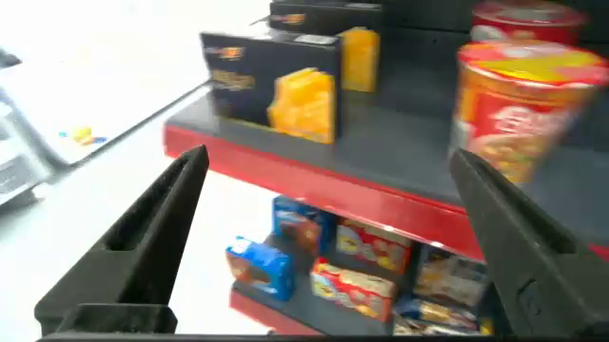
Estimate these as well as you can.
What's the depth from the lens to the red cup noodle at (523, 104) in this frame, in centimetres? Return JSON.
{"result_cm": 20.5}
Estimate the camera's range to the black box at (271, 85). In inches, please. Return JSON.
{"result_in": 12.2}
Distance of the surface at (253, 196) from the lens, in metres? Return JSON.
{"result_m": 1.464}
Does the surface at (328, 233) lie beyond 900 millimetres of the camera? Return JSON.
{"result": false}
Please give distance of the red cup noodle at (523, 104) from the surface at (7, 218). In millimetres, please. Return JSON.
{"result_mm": 1944}
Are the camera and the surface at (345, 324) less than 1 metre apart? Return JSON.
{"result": true}
